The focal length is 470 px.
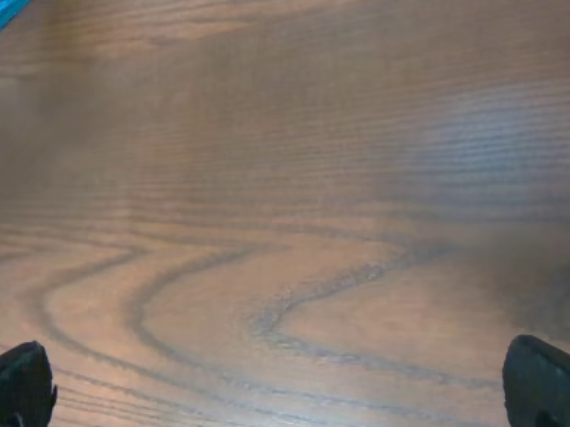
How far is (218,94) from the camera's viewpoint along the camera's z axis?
1.121ft

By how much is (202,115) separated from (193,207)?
7.3 centimetres

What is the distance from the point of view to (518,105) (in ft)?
0.83

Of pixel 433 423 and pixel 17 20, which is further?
pixel 17 20

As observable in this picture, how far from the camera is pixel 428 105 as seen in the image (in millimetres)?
273

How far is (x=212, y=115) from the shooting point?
0.34 meters

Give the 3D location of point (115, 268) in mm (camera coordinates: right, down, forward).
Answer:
(-119, 38, 324)

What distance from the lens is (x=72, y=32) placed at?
0.45 m

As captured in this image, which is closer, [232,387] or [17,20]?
[232,387]

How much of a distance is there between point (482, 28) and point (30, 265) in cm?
35.9

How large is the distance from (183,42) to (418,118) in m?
0.21

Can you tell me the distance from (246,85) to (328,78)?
6.2 cm

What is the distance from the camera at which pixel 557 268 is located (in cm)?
22.0

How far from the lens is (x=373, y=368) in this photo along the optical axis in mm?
236

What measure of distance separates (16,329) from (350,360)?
254 millimetres

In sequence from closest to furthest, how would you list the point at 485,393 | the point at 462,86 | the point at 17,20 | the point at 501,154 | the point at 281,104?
1. the point at 485,393
2. the point at 501,154
3. the point at 462,86
4. the point at 281,104
5. the point at 17,20

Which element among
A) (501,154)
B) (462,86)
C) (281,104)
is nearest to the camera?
(501,154)

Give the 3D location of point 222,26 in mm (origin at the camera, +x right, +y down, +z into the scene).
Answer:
(-50, -148, 365)

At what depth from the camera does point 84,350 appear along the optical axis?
310 millimetres

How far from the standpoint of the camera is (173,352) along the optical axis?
283 millimetres

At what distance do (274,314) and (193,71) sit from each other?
204mm

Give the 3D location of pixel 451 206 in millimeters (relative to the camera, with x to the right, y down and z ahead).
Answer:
(87, -4, 249)

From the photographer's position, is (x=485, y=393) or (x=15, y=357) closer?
(x=15, y=357)
